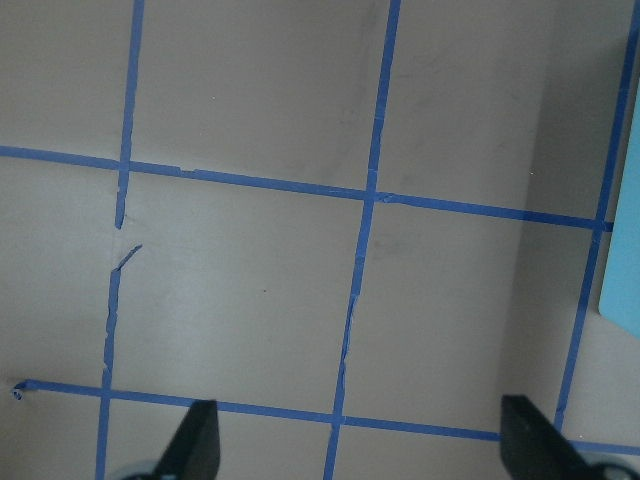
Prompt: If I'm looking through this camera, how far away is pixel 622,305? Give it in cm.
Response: 46.8 centimeters

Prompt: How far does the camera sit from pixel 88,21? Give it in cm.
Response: 44.1 centimeters

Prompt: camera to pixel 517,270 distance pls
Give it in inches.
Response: 18.9 inches

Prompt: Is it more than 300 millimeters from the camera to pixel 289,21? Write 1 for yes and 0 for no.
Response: 1

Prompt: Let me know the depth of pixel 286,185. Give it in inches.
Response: 18.3 inches

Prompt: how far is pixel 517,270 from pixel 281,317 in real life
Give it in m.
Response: 0.250 meters

